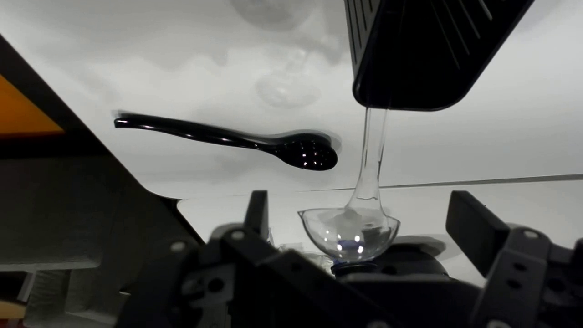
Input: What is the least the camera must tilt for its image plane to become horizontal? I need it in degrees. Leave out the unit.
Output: 58
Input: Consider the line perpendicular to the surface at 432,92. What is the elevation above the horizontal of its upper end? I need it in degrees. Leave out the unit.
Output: 13
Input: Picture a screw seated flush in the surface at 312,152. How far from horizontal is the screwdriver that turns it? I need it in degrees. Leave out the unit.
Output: 76
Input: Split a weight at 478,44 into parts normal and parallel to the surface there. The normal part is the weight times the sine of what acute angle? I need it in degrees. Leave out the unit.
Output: 4
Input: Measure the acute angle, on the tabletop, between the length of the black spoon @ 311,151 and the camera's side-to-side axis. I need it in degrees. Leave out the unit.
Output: 14
